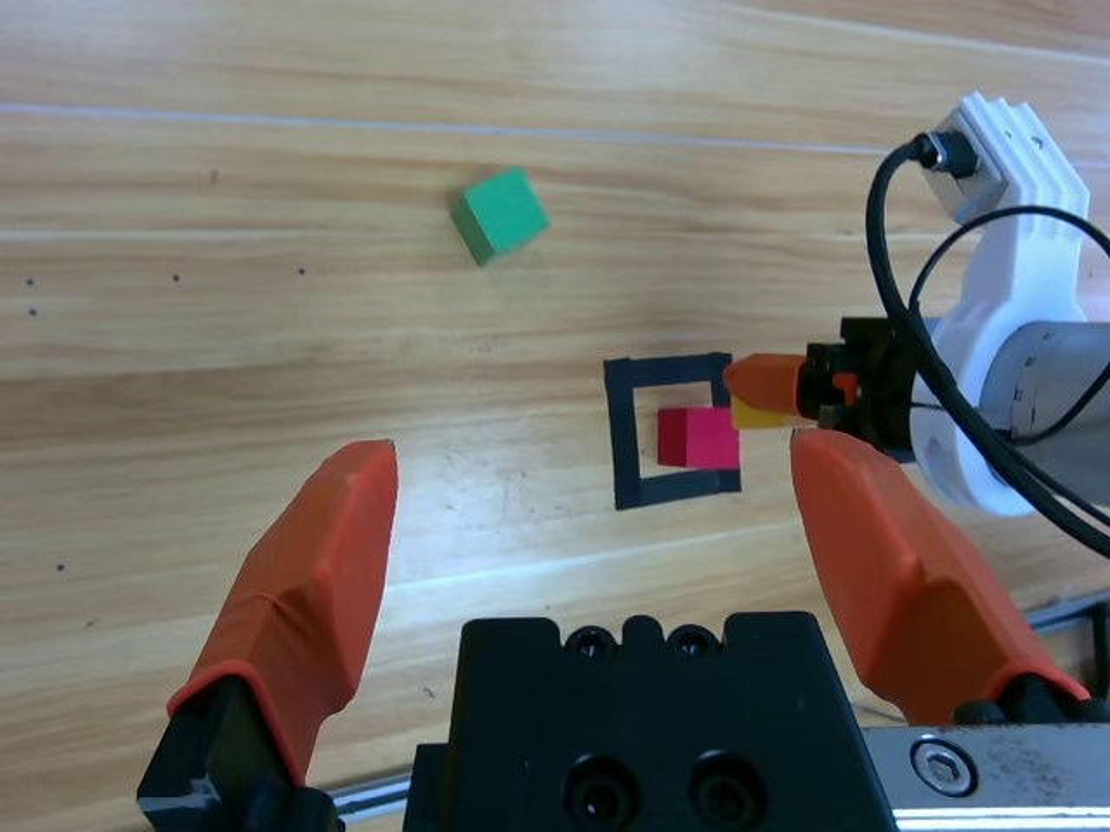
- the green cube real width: 5 cm
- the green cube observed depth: 40 cm
